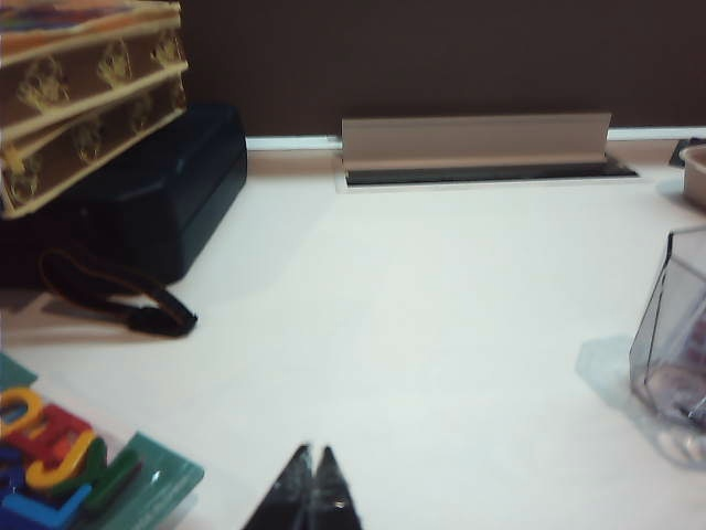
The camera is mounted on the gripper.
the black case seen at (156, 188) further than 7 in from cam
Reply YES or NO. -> YES
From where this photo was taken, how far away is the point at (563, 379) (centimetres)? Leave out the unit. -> 33.6
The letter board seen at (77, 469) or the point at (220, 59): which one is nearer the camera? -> letter board seen at (77, 469)
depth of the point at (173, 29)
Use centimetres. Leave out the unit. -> 47.3
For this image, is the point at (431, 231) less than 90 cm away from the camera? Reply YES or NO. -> YES
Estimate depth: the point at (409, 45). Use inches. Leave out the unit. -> 25.5
